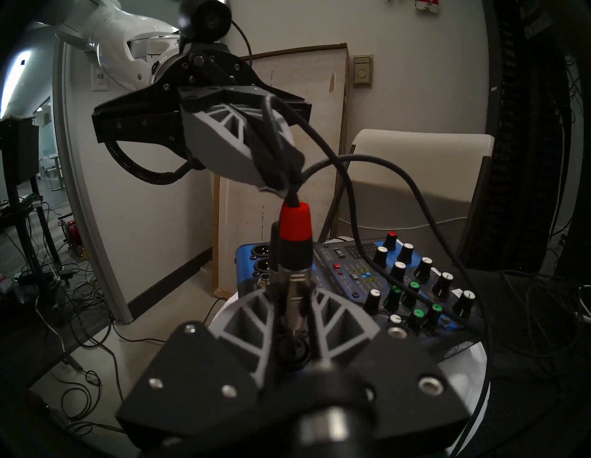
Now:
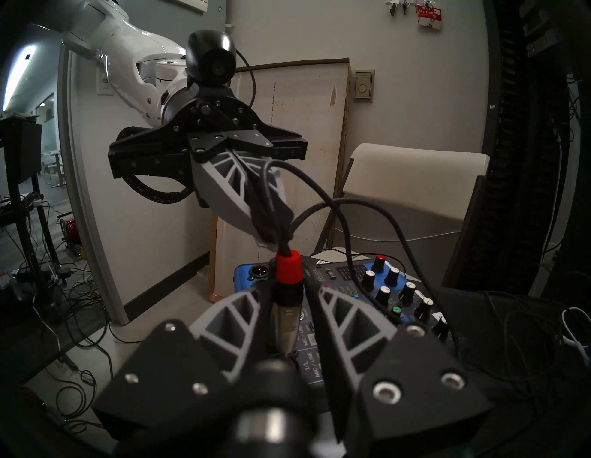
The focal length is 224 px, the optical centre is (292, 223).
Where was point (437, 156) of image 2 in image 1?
[441, 139]
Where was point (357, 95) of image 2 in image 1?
[356, 81]
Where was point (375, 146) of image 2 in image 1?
[376, 131]
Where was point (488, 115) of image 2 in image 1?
[490, 97]
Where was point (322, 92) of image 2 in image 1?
[320, 78]
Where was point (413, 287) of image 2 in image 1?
[430, 262]
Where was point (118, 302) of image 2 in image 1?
[121, 299]
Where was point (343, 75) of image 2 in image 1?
[341, 61]
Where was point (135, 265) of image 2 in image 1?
[137, 262]
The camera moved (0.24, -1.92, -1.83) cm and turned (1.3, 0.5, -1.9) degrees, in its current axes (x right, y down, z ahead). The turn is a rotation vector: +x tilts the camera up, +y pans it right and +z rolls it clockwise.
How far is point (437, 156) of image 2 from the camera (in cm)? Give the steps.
Same point in image 1: (441, 139)
Lens distortion: too large to triangulate
Estimated depth ≈ 69.1 cm
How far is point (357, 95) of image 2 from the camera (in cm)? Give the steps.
Same point in image 1: (356, 81)
Lens distortion: too large to triangulate
Estimated depth ≈ 95.5 cm
